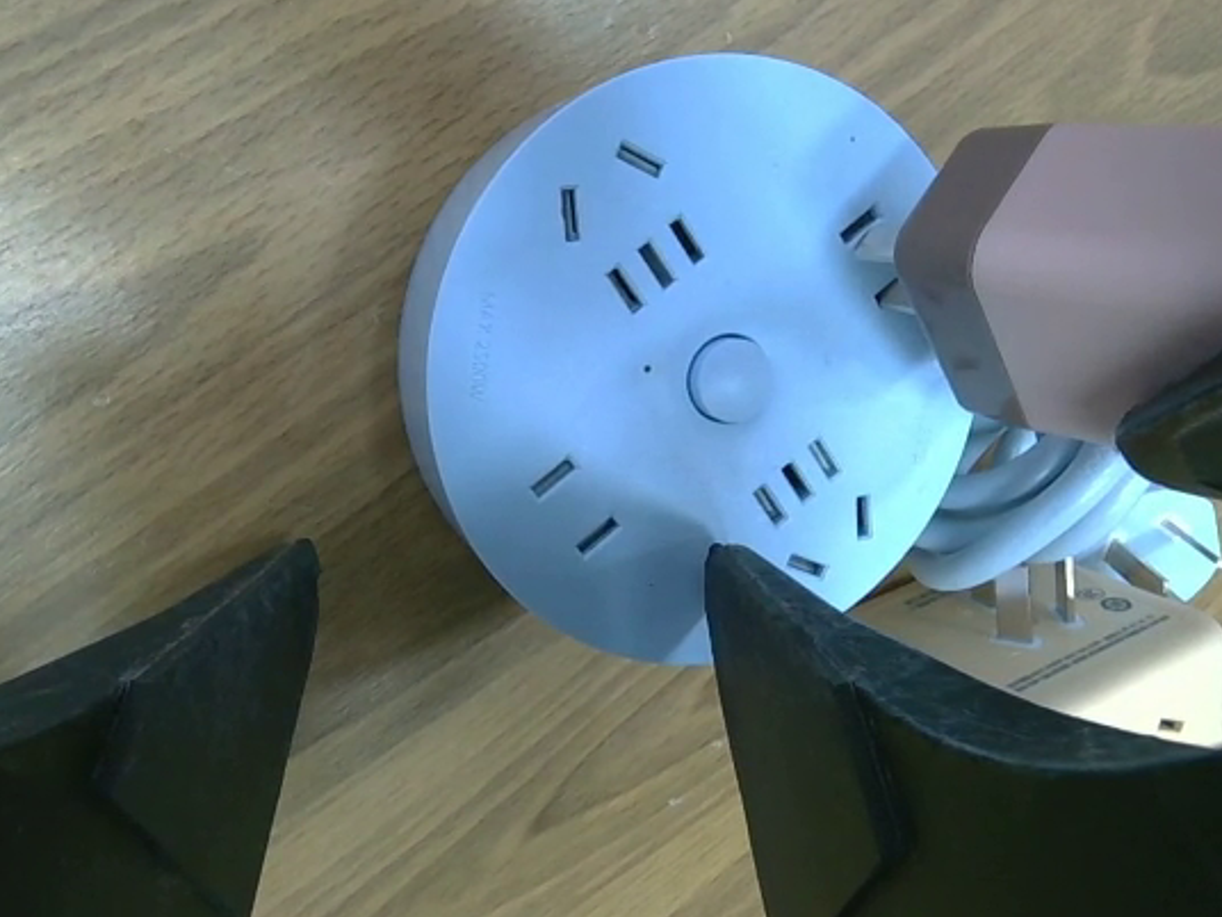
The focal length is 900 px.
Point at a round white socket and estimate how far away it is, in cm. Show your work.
Pixel: (657, 370)
Opposite edges: (638, 71), (706, 557)
Size in the image = √((706 − 638)² + (557 − 71)²) = 491 px
Physical size ≈ 7.8 cm
Depth = focal length × physical size ÷ size in the image = 900 × 7.8 ÷ 491 = 14.3 cm
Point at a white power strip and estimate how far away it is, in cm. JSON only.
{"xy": [1138, 662], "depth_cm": 16.4}
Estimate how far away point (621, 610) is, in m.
0.149
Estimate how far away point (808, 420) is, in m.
0.152
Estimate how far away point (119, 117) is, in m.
0.135
